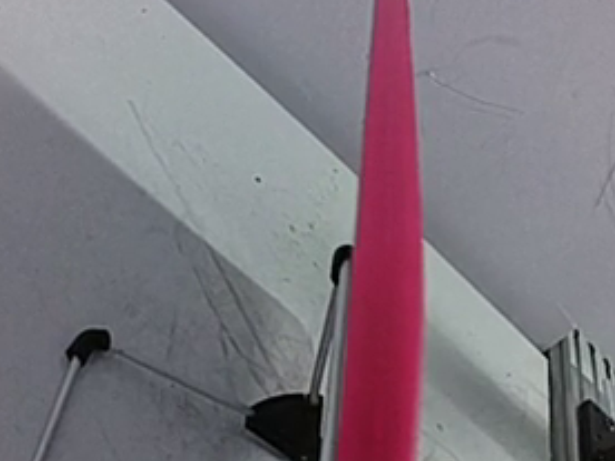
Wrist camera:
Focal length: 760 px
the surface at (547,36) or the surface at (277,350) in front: the surface at (277,350)
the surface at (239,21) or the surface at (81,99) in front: the surface at (81,99)
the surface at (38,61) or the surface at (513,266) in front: the surface at (38,61)
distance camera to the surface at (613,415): 70.4 centimetres
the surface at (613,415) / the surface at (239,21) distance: 53.6 centimetres
